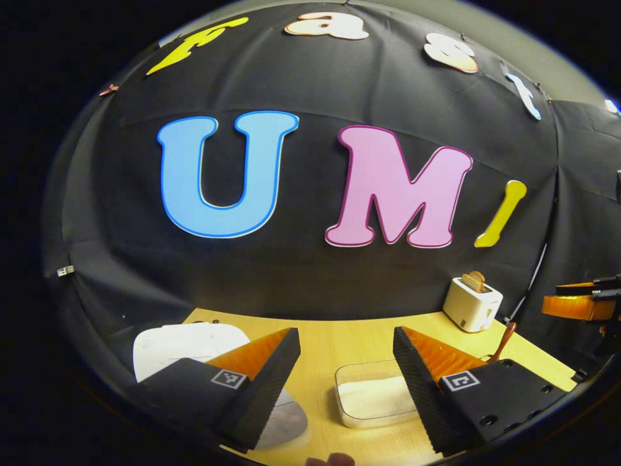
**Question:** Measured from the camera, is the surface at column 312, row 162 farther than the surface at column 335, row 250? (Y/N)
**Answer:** N

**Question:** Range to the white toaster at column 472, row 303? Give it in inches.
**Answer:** about 17.0 inches

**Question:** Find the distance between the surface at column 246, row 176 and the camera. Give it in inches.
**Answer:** about 15.8 inches

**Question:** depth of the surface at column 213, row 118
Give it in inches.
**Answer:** about 13.8 inches

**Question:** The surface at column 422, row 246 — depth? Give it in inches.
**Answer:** about 19.0 inches

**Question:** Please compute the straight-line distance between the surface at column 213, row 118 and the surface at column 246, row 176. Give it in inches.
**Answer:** about 7.0 inches

